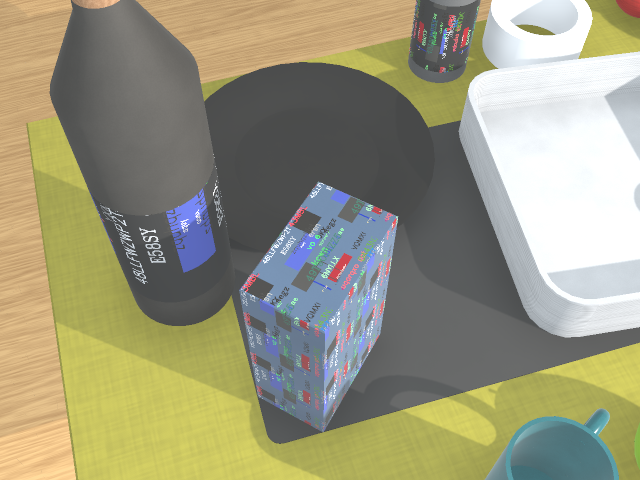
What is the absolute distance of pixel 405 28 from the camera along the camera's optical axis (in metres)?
2.20

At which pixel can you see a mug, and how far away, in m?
(557, 451), 0.494 m

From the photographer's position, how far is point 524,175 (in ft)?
2.26

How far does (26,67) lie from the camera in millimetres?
2100

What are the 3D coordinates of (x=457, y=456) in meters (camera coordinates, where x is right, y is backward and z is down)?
(0.103, -0.541, 0.162)

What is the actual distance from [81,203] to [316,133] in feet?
0.77

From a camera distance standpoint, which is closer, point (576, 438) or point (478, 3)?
point (576, 438)

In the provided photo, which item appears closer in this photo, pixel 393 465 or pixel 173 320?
pixel 393 465

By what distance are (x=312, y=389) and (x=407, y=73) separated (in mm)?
408

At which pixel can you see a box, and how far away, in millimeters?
[318, 303], 424 millimeters

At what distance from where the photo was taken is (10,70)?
209.2 cm

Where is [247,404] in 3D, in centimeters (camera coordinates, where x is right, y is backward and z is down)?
(-5.6, -56.3, 12.8)

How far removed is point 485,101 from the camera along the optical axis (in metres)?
0.72

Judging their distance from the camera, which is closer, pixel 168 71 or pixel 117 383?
pixel 168 71

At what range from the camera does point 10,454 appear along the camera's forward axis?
1.46 m

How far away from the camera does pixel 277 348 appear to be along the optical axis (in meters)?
0.47

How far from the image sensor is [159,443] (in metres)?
0.55

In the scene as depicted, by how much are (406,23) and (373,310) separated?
184.8 centimetres

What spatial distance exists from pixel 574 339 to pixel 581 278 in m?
0.06
